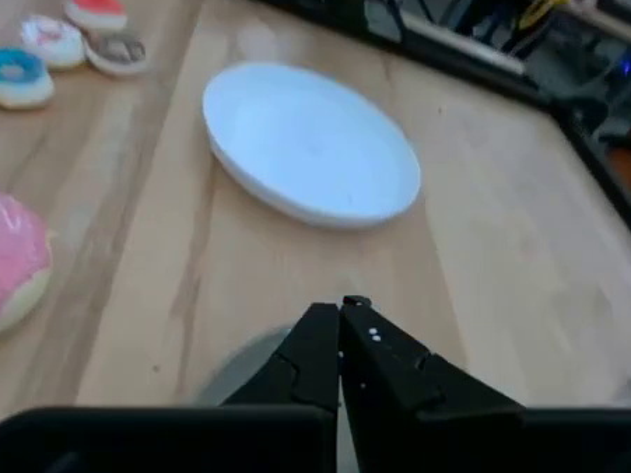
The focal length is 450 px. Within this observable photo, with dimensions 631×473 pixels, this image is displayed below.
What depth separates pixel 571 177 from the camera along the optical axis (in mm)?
581

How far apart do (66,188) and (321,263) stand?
0.550 ft

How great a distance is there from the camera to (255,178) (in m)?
0.308

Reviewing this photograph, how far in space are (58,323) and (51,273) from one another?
2.5cm

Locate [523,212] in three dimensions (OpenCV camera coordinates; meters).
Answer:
(0.213, -0.025, 0.473)

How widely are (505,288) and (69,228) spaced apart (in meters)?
0.324

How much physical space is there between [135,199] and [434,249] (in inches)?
9.12

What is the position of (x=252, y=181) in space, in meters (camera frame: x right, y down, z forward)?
(-0.044, -0.038, 0.311)

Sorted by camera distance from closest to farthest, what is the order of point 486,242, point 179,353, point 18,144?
point 179,353 → point 18,144 → point 486,242

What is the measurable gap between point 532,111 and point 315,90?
16.11 inches

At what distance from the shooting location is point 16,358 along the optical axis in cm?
19.6

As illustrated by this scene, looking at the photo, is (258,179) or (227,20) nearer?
(258,179)

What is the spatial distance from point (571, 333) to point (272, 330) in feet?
0.846

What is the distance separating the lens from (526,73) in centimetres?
72.8

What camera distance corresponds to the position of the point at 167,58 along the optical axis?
39.6cm

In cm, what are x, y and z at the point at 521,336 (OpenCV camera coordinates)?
(15.4, 7.5, 34.6)

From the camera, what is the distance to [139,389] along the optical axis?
0.210m

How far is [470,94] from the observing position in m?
0.630

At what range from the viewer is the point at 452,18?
2.317 metres

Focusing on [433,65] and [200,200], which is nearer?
[200,200]

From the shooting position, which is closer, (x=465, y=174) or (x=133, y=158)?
(x=133, y=158)

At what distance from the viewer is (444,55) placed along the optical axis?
2.088ft

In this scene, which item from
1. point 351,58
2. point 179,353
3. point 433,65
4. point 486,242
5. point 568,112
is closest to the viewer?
point 179,353
